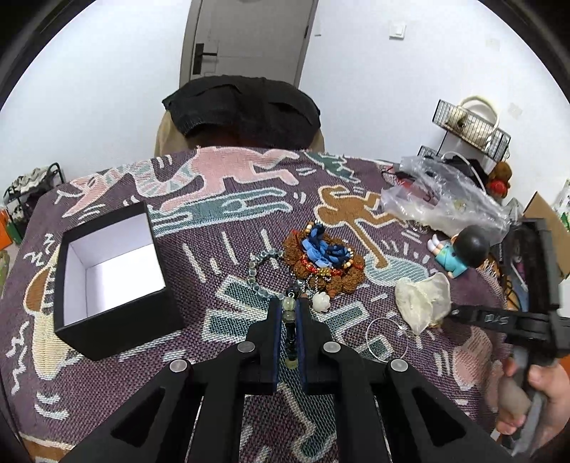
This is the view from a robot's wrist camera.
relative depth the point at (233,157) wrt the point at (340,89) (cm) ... -65.5
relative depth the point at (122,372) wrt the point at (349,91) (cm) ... -85.8
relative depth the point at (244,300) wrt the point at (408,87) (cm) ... -46.5
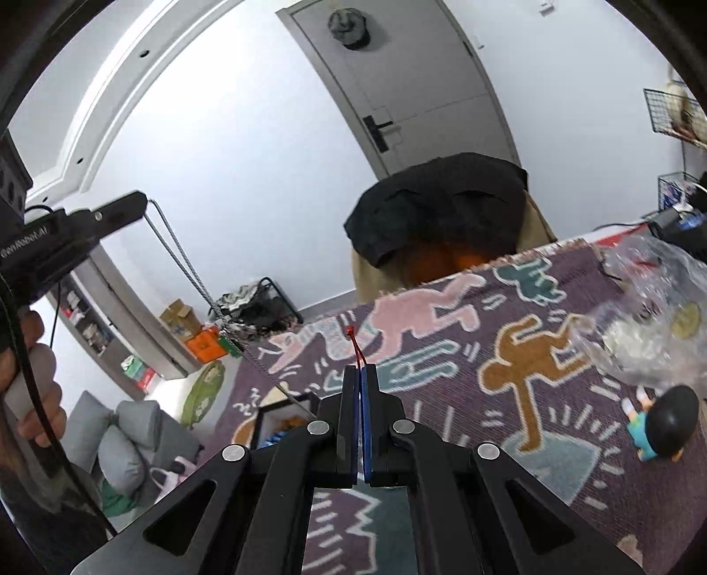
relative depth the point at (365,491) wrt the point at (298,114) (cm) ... -101.9
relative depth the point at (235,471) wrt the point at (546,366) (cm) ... -21.2
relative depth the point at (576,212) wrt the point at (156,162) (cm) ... -52.0
